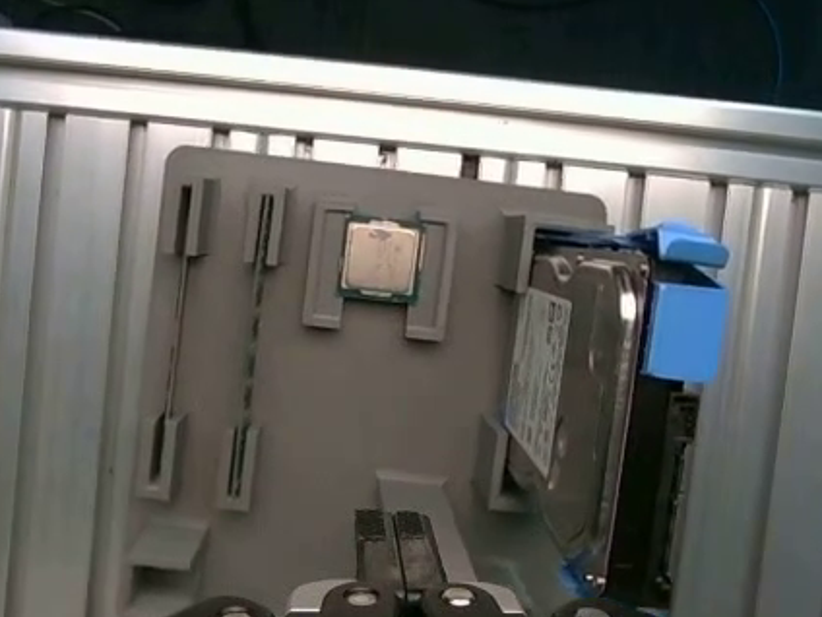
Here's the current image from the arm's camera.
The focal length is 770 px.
Imagine someone sliding the grey fixture plate near (305, 414) over to the disk near (578, 377). Right or left, in the image?
Right.
To place the disk near (578, 377) at the processor chip near (380, 257), would a person move it down or up in the picture?
Up.
Relative to where the disk near (578, 377) is, is the grey fixture plate near (305, 414) closer to the lens or farther from it?
Farther.
Considering the gripper fingers open to 7 centimeters, is the processor chip near (380, 257) narrow enough to fit between them?
Yes.
I need the processor chip near (380, 257) at the disk near (578, 377). Do I move it left or right in the picture?
Right.
In this photo, which way must the grey fixture plate near (305, 414) travel vertically to reach the processor chip near (380, 257): up or down?
Up.
